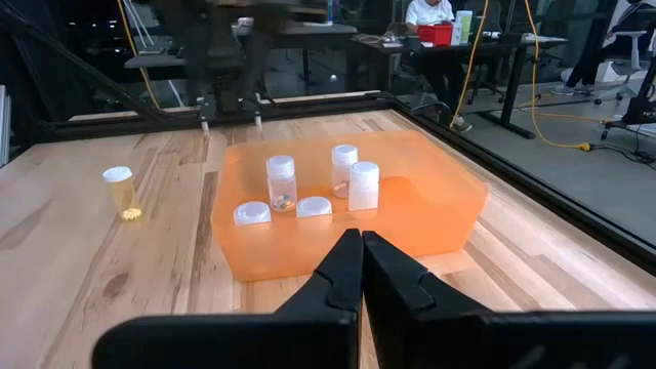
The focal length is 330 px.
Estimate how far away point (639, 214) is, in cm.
189.2
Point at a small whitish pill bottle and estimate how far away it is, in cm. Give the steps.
Pixel: (281, 172)
Endpoints: (279, 155), (284, 211)
Size in the image = sqrt((284 - 279)^2 + (211 - 155)^2) = 56 px
Real size: about 6.8 cm
Distance from the camera = focal length * real size / size in the image = 330 * 6.8 / 56 = 40.1 cm
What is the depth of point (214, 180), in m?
0.482
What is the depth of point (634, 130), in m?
2.903
